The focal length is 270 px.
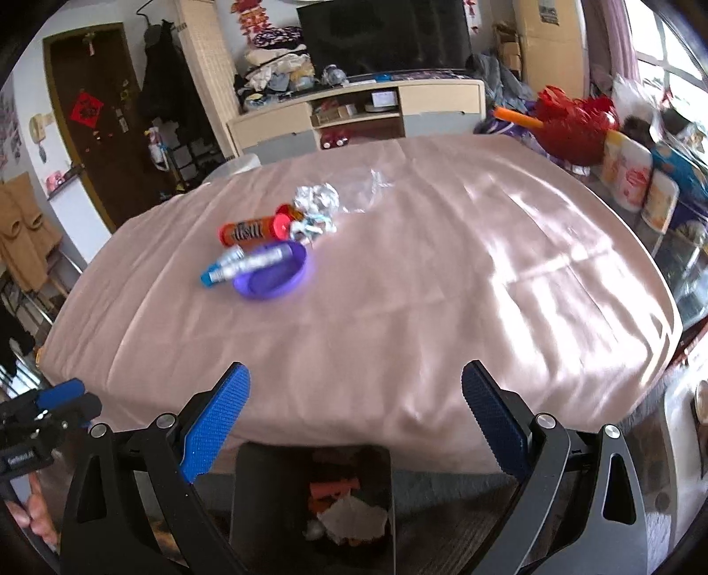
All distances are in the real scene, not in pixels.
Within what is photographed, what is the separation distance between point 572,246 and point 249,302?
325 millimetres

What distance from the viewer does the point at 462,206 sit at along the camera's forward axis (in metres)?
0.283

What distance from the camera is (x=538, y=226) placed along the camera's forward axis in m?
0.237

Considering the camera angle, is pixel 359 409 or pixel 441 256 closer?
pixel 359 409

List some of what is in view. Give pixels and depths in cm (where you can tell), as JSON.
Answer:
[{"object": "pink cloth", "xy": [398, 310], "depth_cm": 20.2}, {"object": "purple dish", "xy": [277, 274], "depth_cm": 25.8}, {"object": "orange tube", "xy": [248, 232], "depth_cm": 27.5}, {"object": "black bin", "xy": [266, 496]}]

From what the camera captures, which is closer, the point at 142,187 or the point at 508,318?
the point at 508,318

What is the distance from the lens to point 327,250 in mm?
270

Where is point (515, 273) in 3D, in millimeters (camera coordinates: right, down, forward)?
(137, -15, 201)

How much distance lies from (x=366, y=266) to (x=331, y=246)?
5.2cm

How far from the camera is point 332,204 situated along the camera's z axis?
28.3 cm

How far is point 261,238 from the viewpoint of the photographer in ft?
0.892

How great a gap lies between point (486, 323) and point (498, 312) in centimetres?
1.5

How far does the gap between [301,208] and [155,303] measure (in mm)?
214

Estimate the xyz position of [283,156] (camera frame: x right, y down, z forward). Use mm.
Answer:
(-414, -803, 1450)

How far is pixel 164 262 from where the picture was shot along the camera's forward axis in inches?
13.12

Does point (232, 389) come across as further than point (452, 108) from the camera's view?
No

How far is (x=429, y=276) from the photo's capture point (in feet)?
0.720

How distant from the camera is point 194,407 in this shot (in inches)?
2.97
